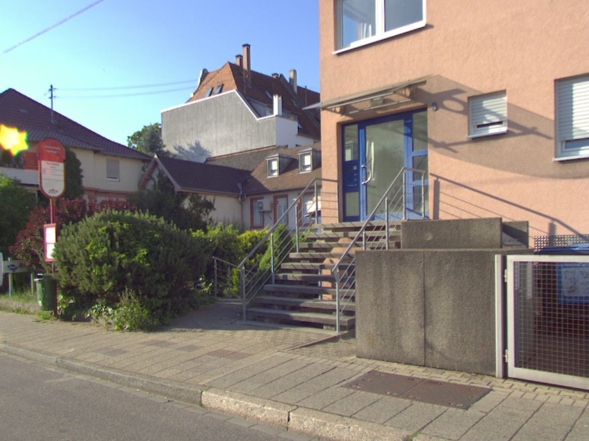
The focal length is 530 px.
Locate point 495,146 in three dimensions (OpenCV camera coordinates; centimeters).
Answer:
(347, -125, 958)

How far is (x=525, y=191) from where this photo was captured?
364 inches

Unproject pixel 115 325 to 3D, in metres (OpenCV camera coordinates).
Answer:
(-3.09, 1.77, 8.91)

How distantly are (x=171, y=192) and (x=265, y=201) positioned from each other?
6277 mm

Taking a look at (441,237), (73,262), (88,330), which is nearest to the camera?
(441,237)

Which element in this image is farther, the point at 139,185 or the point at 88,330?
the point at 139,185

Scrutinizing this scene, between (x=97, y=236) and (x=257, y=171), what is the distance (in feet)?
99.3

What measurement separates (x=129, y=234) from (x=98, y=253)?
71 centimetres

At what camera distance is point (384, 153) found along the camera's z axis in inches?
527

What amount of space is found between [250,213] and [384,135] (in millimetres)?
24531

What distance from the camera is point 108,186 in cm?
3376

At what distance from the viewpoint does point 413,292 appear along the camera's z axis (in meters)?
5.92

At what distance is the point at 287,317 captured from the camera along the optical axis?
8542 millimetres

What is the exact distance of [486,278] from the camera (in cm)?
545

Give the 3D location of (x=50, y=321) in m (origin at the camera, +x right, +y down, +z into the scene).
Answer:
(-4.88, 1.96, 10.24)

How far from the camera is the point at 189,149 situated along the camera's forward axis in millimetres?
49813

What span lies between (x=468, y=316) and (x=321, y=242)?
20.9 ft

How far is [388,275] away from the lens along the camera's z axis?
6076mm

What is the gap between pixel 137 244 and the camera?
31.2 ft

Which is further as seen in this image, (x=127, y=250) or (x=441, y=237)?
(x=127, y=250)

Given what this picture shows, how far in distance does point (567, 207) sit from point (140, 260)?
714 cm

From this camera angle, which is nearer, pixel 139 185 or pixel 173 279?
pixel 173 279

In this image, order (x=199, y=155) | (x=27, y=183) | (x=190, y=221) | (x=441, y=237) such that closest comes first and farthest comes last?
(x=441, y=237) < (x=27, y=183) < (x=190, y=221) < (x=199, y=155)
